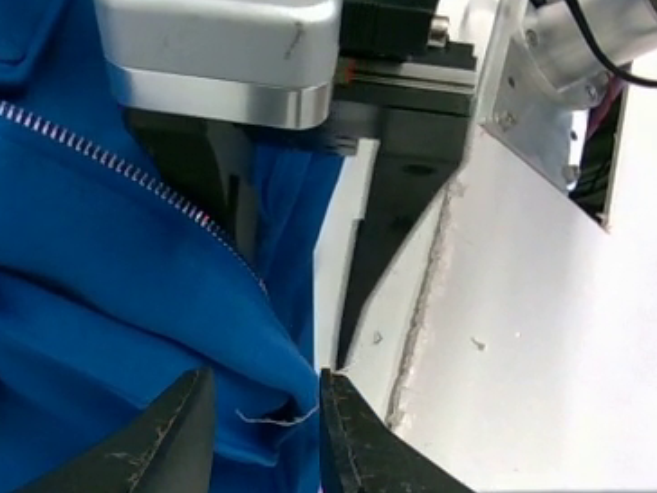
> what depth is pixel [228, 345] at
8.2 in.
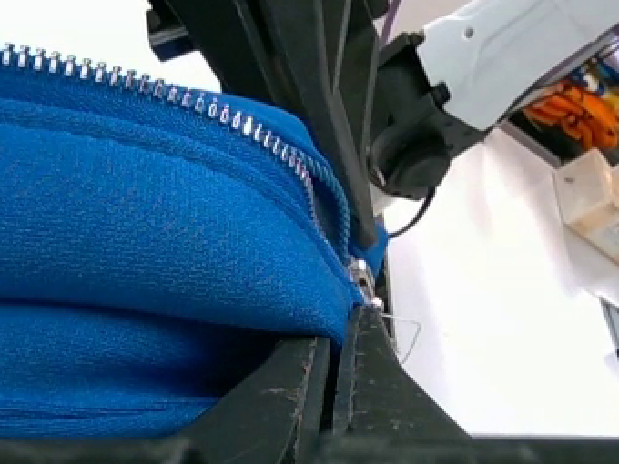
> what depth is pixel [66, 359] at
4.5 in.
